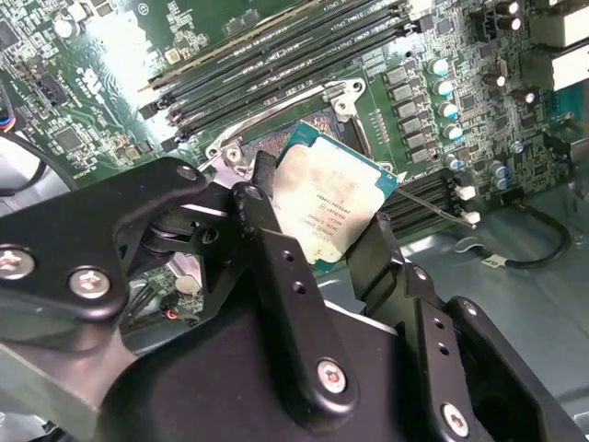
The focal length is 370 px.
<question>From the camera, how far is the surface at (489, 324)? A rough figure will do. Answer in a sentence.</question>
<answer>In camera coordinates, the surface at (489, 324) has a depth of 11 cm.</answer>
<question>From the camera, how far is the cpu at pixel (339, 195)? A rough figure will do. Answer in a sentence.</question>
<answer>In camera coordinates, the cpu at pixel (339, 195) has a depth of 14 cm.</answer>
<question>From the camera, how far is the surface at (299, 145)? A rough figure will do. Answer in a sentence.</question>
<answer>In camera coordinates, the surface at (299, 145) has a depth of 13 cm.</answer>
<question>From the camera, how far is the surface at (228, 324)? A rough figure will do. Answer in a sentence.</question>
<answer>In camera coordinates, the surface at (228, 324) has a depth of 7 cm.</answer>
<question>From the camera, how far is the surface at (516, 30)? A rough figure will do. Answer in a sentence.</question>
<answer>In camera coordinates, the surface at (516, 30) has a depth of 20 cm.</answer>
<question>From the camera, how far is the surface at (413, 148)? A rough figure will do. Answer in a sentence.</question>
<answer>In camera coordinates, the surface at (413, 148) has a depth of 23 cm.</answer>
